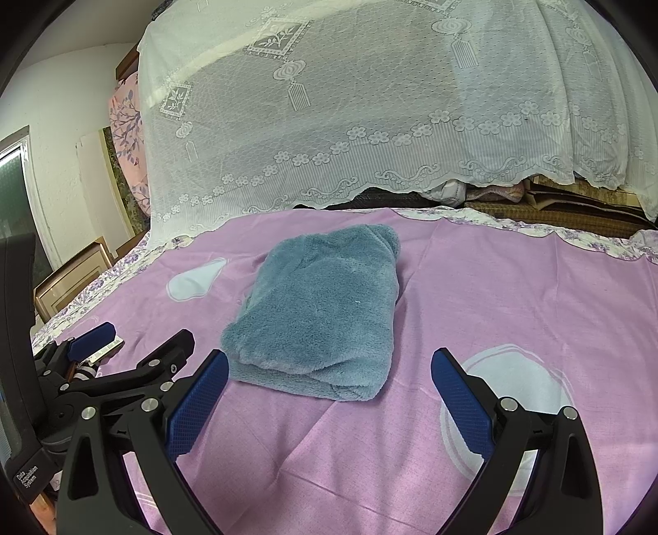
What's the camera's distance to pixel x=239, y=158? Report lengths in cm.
The camera is 70.3 cm from pixel x=239, y=158.
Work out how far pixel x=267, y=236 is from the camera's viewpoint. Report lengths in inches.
22.9 in or so.
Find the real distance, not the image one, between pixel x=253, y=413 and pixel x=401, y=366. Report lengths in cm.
Close to 16.5 cm.
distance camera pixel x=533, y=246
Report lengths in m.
The depth is 0.335 m.
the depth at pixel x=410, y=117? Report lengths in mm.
Maybe 500 mm.
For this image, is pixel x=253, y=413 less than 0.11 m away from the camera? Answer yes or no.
No.
